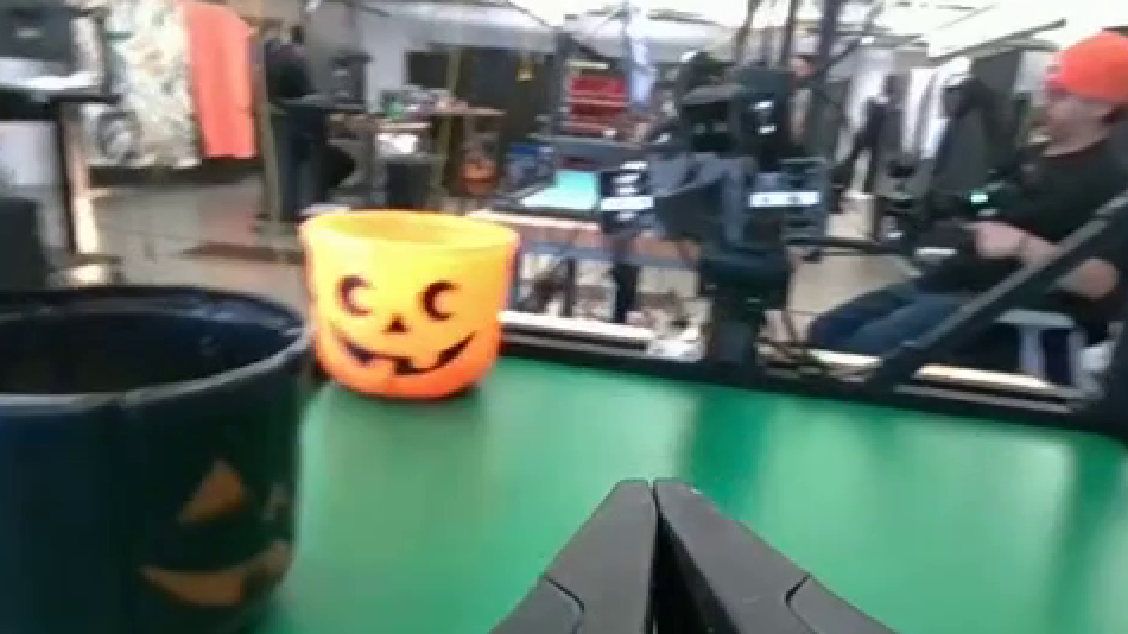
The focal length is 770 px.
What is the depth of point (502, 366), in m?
0.75
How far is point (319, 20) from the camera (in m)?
5.13
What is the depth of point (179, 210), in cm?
511.9
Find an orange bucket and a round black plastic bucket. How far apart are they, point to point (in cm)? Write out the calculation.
Orange bucket: at (409, 269), depth ≈ 58.0 cm
Round black plastic bucket: at (84, 411), depth ≈ 24.9 cm
Offset across the image ≈ 10.0 cm
Depth offset = 58.0 - 24.9 = 33.1 cm
Distance = √(offset across the image² + depth offset²) = √(10.0² + 33.1²) = 34.6 cm
